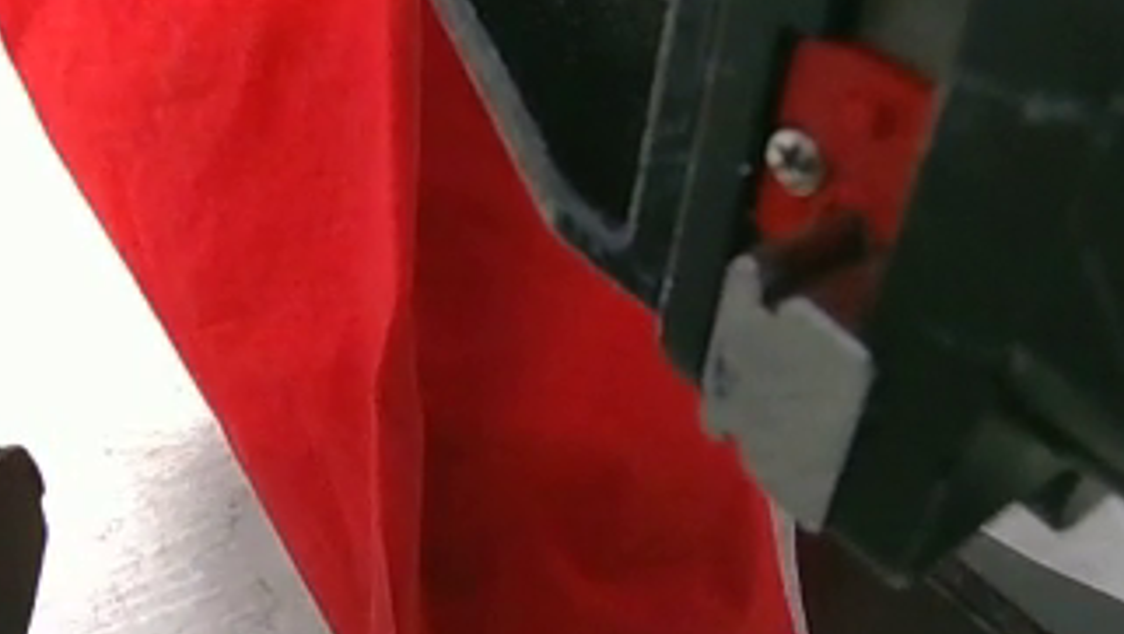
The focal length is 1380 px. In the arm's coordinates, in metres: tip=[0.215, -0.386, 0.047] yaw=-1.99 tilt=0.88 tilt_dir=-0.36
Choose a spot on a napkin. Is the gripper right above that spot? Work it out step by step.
Napkin: pixel (512, 520)
Spot straight below the gripper: (428, 462)
Gap right in the picture ≈ 0.009 m
Gap up in the picture ≈ -0.007 m
Picture right, in the arm's axes = (cos(yaw), sin(yaw)) = (cos(-1.99), sin(-1.99)) = (-0.407, -0.913)
Picture up, in the arm's axes = (-sin(yaw), cos(yaw)) = (0.913, -0.407)
Move = gap right × picture right + gap up × picture up = 0.009 × (-0.407, -0.913) + (-0.007) × (0.913, -0.407) = (-0.010, -0.005) m
Target = tip + move = (0.215, -0.386) + (-0.010, -0.005) = (0.205, -0.391) m
Length of the move = √((-0.010)² + (-0.005)²) = 0.011 m
Lined up (within 0.02 m)? 0.011 < 0.02, so yes
